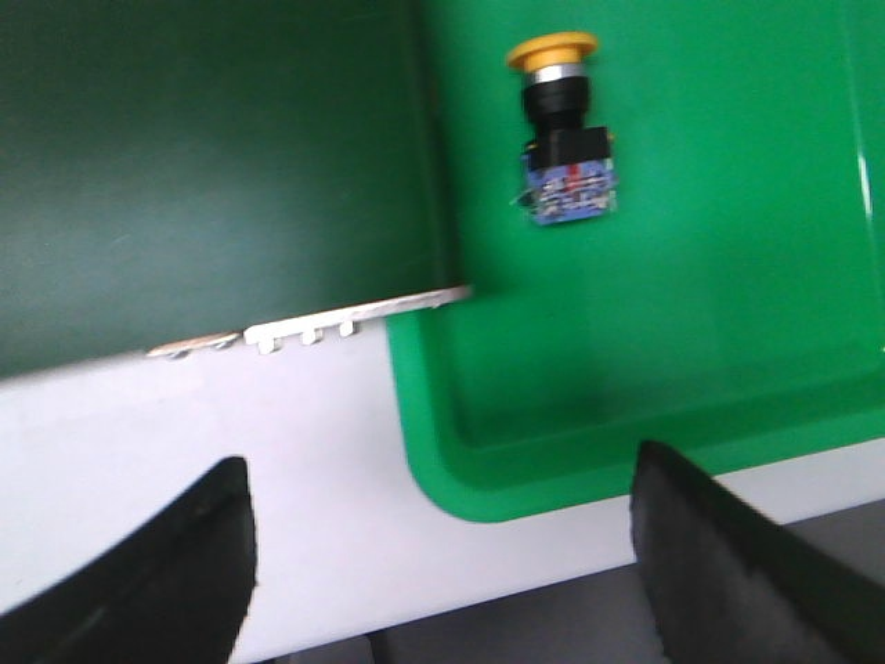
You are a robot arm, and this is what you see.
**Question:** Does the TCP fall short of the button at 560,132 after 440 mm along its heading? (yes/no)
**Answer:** No.

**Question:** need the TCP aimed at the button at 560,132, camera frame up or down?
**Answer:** Up.

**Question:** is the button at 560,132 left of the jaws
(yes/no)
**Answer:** No.

